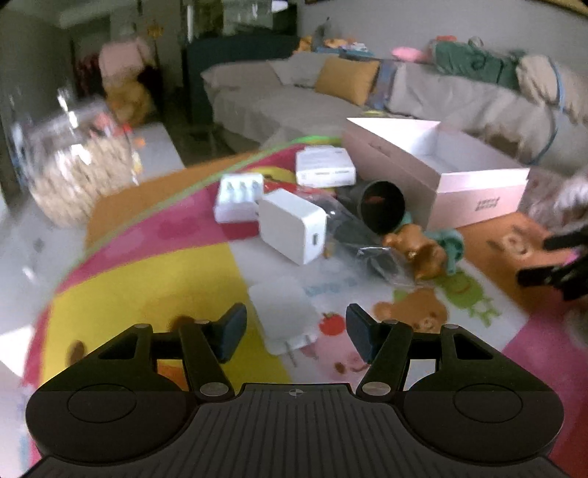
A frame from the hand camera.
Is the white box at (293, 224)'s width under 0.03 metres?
No

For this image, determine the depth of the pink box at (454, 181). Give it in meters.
0.221

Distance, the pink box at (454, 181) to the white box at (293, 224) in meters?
0.157

